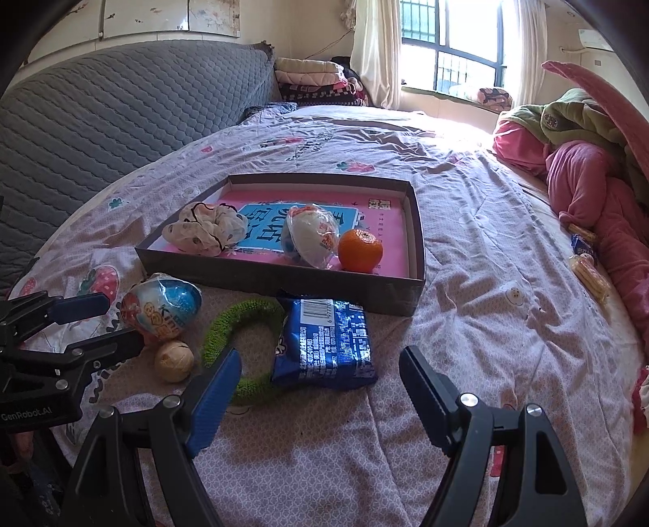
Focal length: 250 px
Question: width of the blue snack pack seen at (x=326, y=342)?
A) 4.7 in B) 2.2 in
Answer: B

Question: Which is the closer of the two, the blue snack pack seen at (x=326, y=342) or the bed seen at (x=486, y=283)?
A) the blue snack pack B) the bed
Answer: A

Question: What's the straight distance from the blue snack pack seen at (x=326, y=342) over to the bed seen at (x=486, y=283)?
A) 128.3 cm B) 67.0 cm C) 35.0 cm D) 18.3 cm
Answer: D

